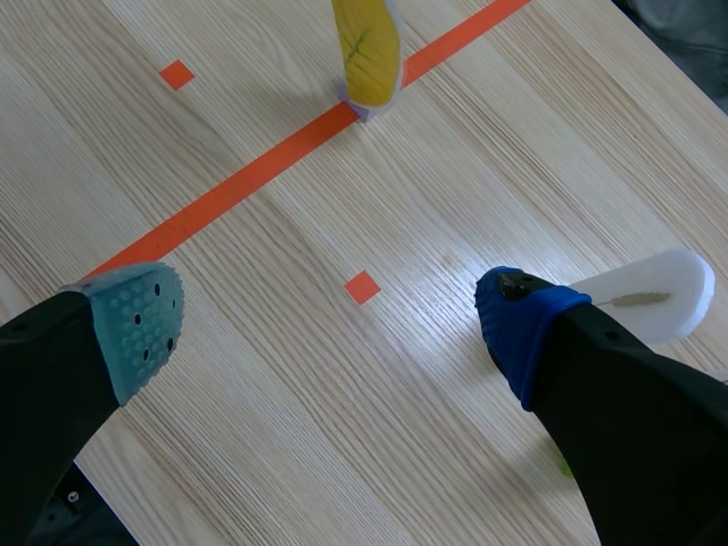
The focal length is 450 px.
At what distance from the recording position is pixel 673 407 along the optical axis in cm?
6.5

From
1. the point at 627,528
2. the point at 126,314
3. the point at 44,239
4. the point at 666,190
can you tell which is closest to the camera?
the point at 627,528

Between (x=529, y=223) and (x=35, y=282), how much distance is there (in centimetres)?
36.4

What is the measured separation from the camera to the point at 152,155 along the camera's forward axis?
326 mm

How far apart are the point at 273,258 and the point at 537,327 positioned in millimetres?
252

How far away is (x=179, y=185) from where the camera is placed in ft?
1.062

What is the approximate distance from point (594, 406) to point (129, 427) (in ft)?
0.946

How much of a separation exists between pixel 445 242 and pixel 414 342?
8.3 centimetres

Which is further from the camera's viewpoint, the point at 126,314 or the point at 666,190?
the point at 666,190

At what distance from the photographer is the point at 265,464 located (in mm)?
289

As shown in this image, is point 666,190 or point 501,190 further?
point 666,190

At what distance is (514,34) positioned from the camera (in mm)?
414

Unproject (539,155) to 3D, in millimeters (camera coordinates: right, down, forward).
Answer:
(147, -100, 385)

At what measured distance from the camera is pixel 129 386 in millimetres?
102

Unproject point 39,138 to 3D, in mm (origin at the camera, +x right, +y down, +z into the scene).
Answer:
(-237, -95, 314)

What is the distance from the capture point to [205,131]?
338mm

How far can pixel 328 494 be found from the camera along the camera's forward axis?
292 mm

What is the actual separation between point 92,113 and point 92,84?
2.5 centimetres

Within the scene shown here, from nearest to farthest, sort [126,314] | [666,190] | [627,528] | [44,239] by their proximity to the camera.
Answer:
[627,528], [126,314], [44,239], [666,190]

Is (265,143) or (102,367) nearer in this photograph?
(102,367)

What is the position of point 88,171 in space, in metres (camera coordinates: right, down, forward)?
(-0.202, -0.071, 0.315)

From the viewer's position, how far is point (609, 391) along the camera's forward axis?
0.255ft

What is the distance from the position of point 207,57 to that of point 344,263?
20.1cm
